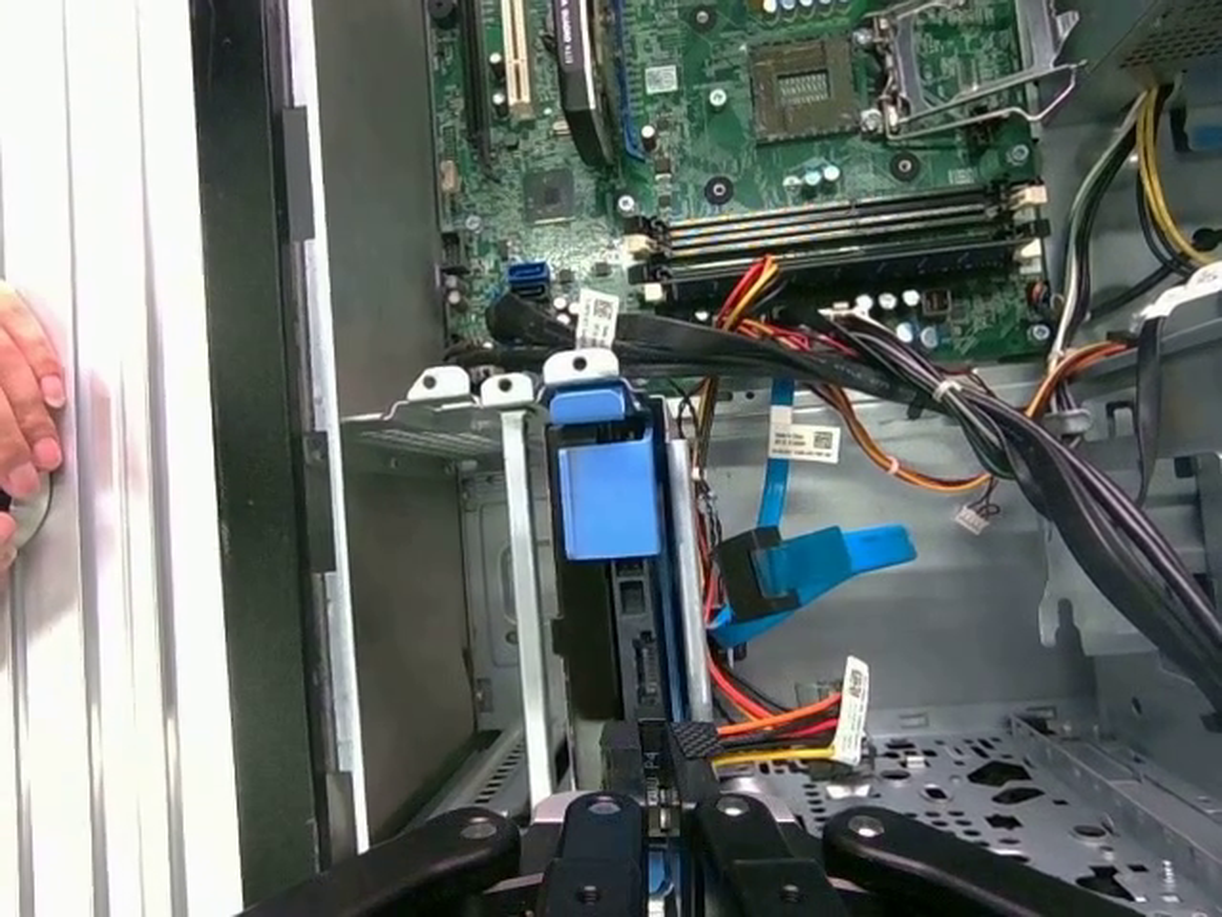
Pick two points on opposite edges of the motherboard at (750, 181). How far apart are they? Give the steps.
Physical size ≈ 24.0 cm
Edge pixels: (438, 181), (1037, 181)
Size in pixels = 1037 − 438 = 599 px
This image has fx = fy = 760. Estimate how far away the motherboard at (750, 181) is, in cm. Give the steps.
Distance = focal length × physical size / size in pixels = 760 × 24.0 / 599 = 30.5 cm
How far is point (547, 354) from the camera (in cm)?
25.9
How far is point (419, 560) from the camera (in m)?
0.271
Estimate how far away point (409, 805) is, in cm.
22.7
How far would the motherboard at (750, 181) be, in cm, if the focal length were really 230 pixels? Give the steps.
Distance = focal length × physical size / size in pixels = 230 × 24.0 / 599 = 9.2 cm
